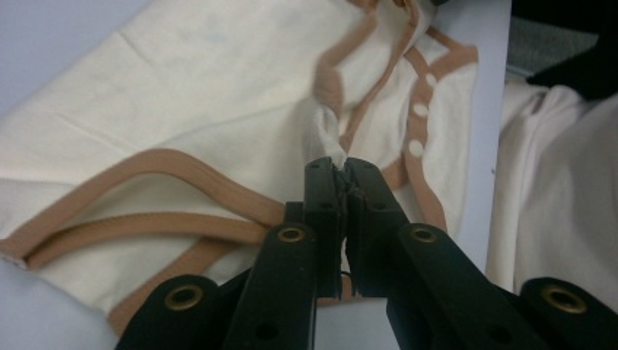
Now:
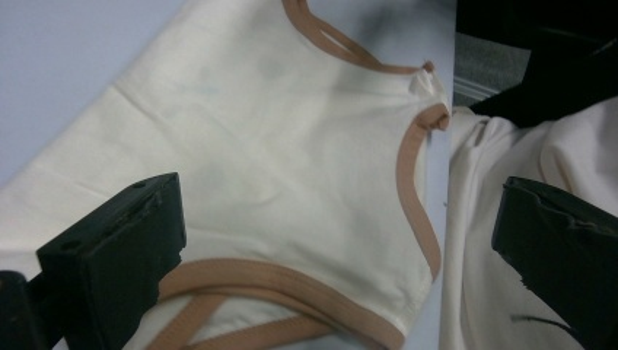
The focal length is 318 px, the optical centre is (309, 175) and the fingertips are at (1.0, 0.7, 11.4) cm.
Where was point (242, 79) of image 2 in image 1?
[252, 26]
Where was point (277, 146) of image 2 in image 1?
[284, 94]
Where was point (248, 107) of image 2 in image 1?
[256, 54]
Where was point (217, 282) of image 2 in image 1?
[227, 232]
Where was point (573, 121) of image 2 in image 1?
out of view
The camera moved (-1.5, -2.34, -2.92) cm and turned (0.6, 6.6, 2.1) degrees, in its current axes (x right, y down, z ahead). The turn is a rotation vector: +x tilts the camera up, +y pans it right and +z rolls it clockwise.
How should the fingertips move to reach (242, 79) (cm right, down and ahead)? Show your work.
Same point in image 1: (252, 26)
Lens distortion: small
Without the rotation = (252, 26) rotated by (-0.6, -6.6, -2.1) degrees = (208, 29)
Shift in y = 29 - 79 = -50 px
Pixels from centre = 29 - 175 = -146 px
Depth = (focal length · move down - pixels from centre · move ahead) / shift = (318 · (-2.34) - (-146) · (-2.92)) / (-50) = (-744.12 - 426.32) / (-50) = -1170.44 / (-50) = 23.4 cm
Right of the camera = (x - centre x) · depth / focal length = (242 - 309) · 23.4 / 318 = -4.9 cm
Down from the camera = (y - centre y) · depth / focal length = (79 - 175) · 23.4 / 318 = -7.1 cm
Offset = (right, down, depth) - fingertips = (-4.9, -7.1, 23.4) - (1.0, 0.7, 11.4) = (-5.9, -7.8, 12.0) cm
Between the fingers? no
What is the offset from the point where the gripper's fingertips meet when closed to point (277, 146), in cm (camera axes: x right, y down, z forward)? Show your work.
Same point in image 1: (284, 94)
Lens distortion: small
Without the rotation = (284, 94) rotated by (-0.6, -6.6, -2.1) degrees = (244, 98)
Shift in y = 98 - 146 = -48 px
Pixels from centre = 98 - 175 = -77 px
Depth = (focal length · move down - pixels from centre · move ahead) / shift = (318 · (-2.34) - (-77) · (-2.92)) / (-48) = (-744.12 - 224.84) / (-48) = -968.96 / (-48) = 20.2 cm
Right of the camera = (x - centre x) · depth / focal length = (277 - 309) · 20.2 / 318 = -2.0 cm
Down from the camera = (y - centre y) · depth / focal length = (146 - 175) · 20.2 / 318 = -1.8 cm
Offset = (right, down, depth) - fingertips = (-2.0, -1.8, 20.2) - (1.0, 0.7, 11.4) = (-3.0, -2.5, 8.8) cm
Between the fingers? no
